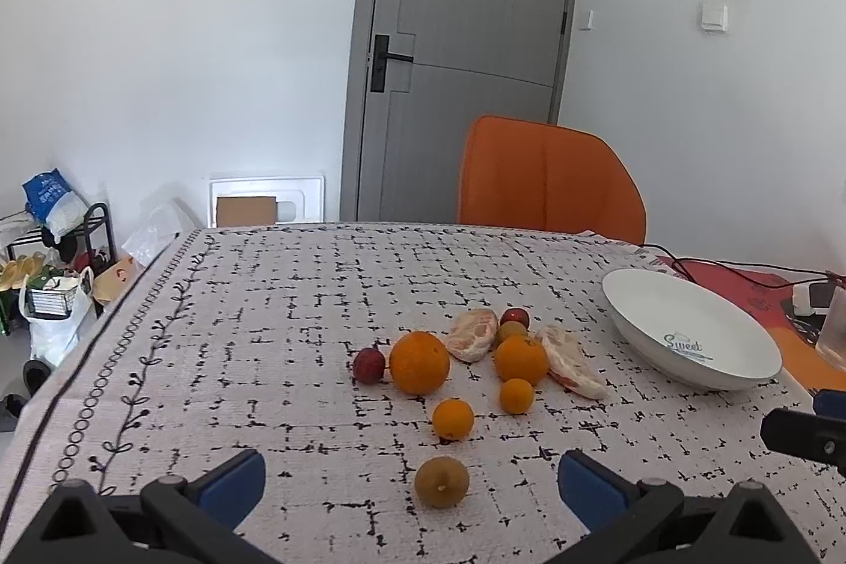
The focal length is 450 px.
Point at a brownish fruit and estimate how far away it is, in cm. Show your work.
Position in the image: (441, 482)
Edge pixels: (413, 483), (469, 483)
Size in the image = 469 - 413 = 56 px
Real size: about 2.8 cm
Depth = focal length * real size / size in the image = 450 * 2.8 / 56 = 22.5 cm
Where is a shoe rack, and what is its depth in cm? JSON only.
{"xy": [52, 248], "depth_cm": 134.4}
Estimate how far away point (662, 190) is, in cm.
115.5
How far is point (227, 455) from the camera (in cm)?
23.1
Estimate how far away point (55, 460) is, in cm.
19.9
